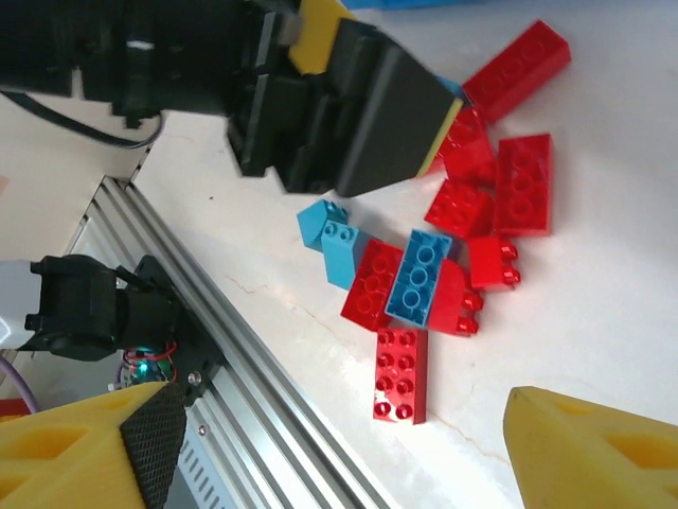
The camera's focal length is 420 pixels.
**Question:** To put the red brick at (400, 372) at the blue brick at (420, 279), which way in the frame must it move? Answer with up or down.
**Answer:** up

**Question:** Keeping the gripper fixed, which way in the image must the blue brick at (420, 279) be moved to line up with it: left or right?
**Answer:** left

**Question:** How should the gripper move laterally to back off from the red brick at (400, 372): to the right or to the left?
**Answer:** left

